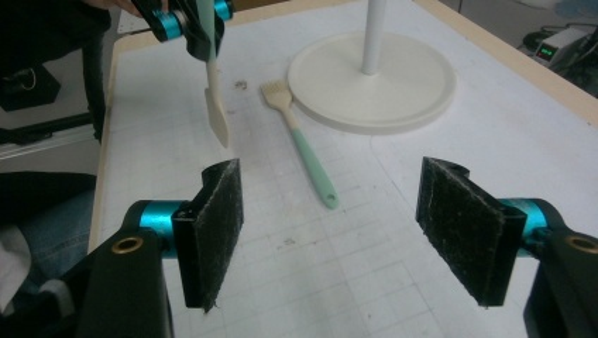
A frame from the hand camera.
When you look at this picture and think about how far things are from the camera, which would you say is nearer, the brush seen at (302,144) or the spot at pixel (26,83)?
the brush seen at (302,144)
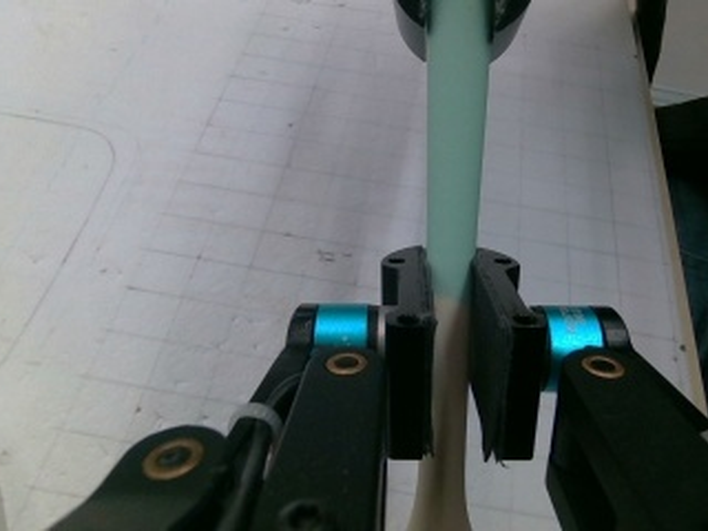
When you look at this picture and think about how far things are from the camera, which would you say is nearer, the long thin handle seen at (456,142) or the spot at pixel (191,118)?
the long thin handle seen at (456,142)
